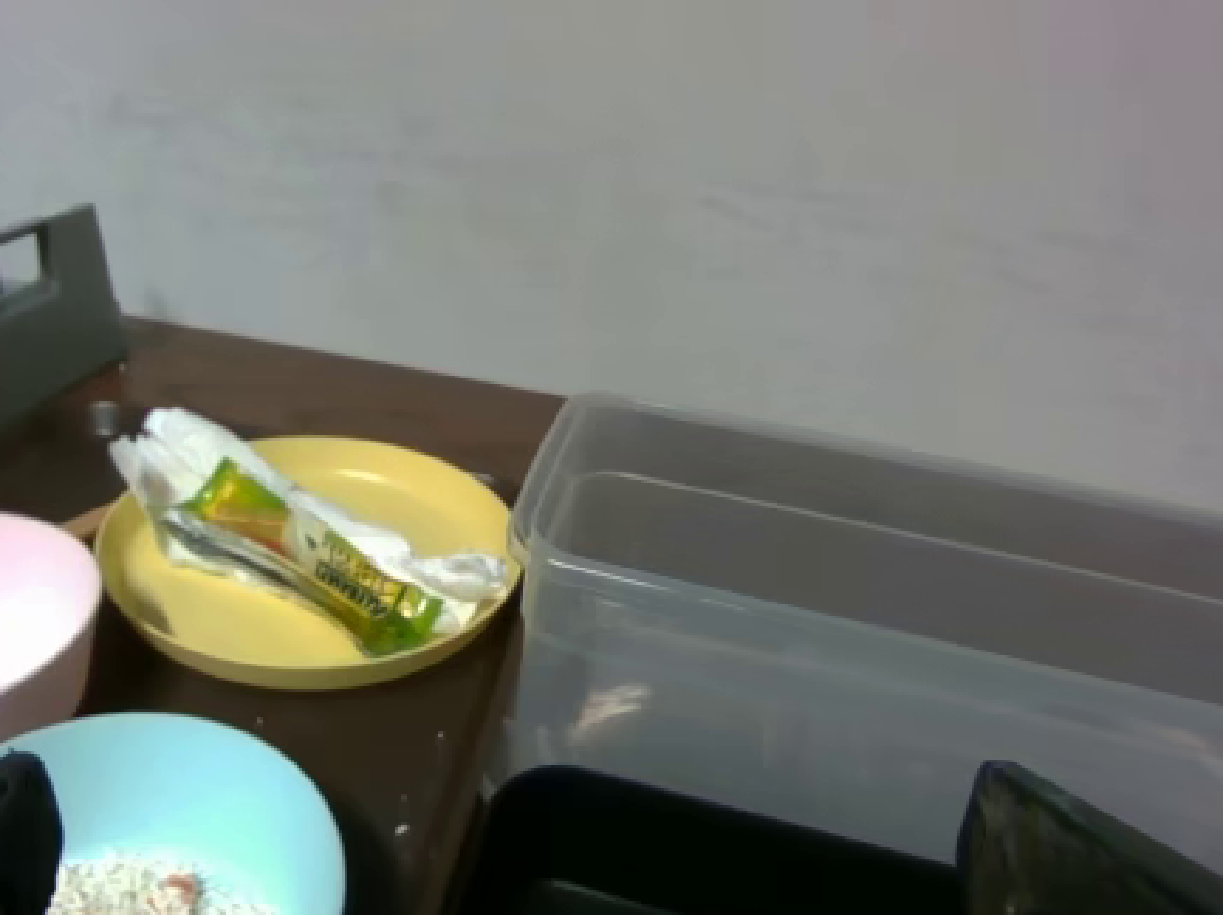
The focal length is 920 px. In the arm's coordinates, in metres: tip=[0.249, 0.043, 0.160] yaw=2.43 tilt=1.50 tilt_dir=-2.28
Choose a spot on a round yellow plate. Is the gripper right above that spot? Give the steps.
Round yellow plate: at (227, 625)
Going straight down, the gripper lands: below the image
Gap right in the image ≈ -0.106 m
Gap up in the image ≈ 0.244 m
Image right, in the arm's axes = (cos(yaw), sin(yaw)) = (cos(2.43), sin(2.43)) = (-0.757, 0.653)
Image up, in the arm's axes = (-sin(yaw), cos(yaw)) = (-0.653, -0.757)
Move = gap right × image right + gap up × image up = -0.106 × (-0.757, 0.653) + 0.244 × (-0.653, -0.757) = (-0.079, -0.254) m
Target = tip + move = (0.249, 0.043) + (-0.079, -0.254) = (0.170, -0.211) m
Distance to move = √((-0.079)² + (-0.254)²) = 0.266 m
Lined up (within 0.02 m)? 0.266 ≥ 0.02, so no
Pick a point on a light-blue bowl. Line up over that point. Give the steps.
Light-blue bowl: at (176, 786)
Going straight down, the gripper lands: below the image
Gap right in the image ≈ -0.089 m
Gap up in the image ≈ 0.131 m
Image right, in the arm's axes = (cos(yaw), sin(yaw)) = (cos(2.43), sin(2.43)) = (-0.757, 0.653)
Image up, in the arm's axes = (-sin(yaw), cos(yaw)) = (-0.653, -0.757)
Move = gap right × image right + gap up × image up = -0.089 × (-0.757, 0.653) + 0.131 × (-0.653, -0.757) = (-0.018, -0.157) m
Target = tip + move = (0.249, 0.043) + (-0.018, -0.157) = (0.231, -0.114) m
Distance to move = √((-0.018)² + (-0.157)²) = 0.158 m
Lined up to begin with (within 0.02 m)? 0.158 ≥ 0.02, so no
